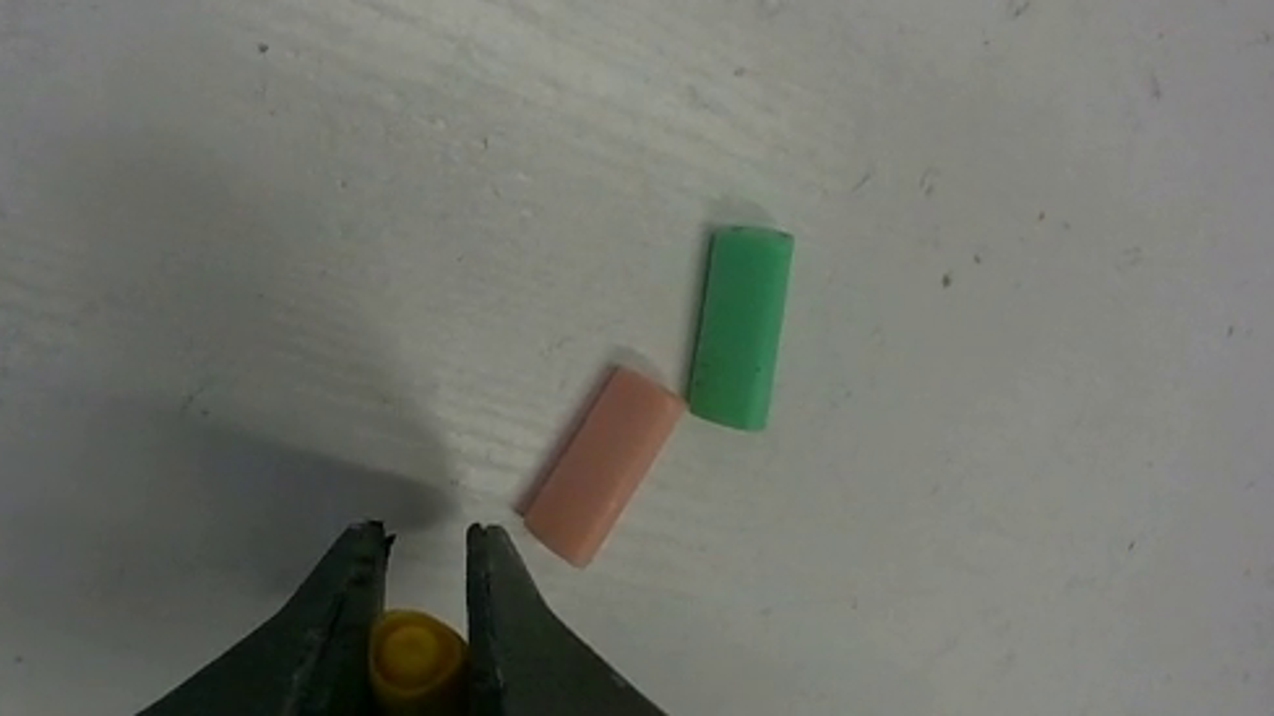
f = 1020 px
In this image, is the green cap narrower than 30 millimetres?
Answer:
yes
